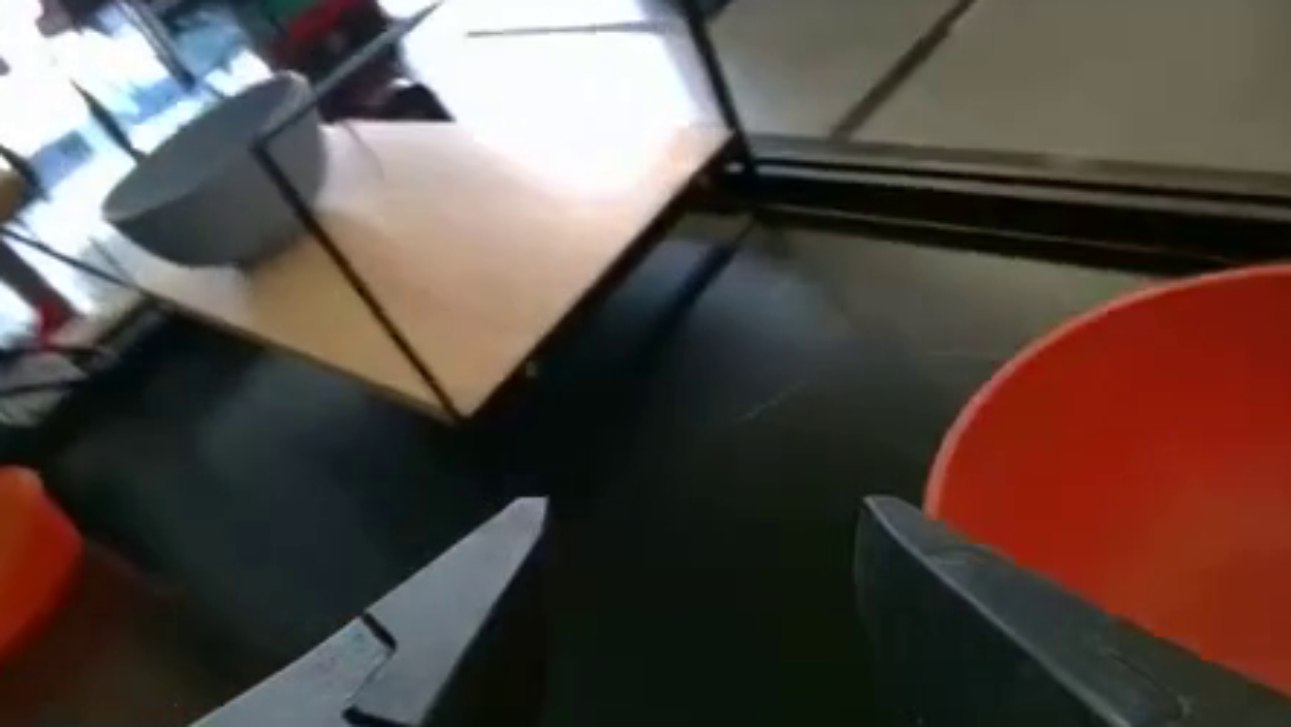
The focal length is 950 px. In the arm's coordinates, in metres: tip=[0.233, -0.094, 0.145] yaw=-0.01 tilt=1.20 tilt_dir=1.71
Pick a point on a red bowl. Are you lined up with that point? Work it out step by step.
Red bowl: at (1286, 510)
Spot straight below the gripper: below the image
Error right in the image ≈ 0.108 m
Error up in the image ≈ 0.085 m
Image right, in the arm's axes = (cos(yaw), sin(yaw)) = (cos(-0.01), sin(-0.01)) = (1.000, -0.010)
Image up, in the arm's axes = (-sin(yaw), cos(yaw)) = (0.010, 1.000)
Move = error right × image right + error up × image up = 0.108 × (1.000, -0.010) + 0.085 × (0.010, 1.000) = (0.109, 0.084) m
Target = tip + move = (0.233, -0.094) + (0.109, 0.084) = (0.342, -0.010) m
Distance to move = √(0.109² + 0.084²) = 0.138 m
Lined up (within 0.02 m)? 0.138 ≥ 0.02, so no
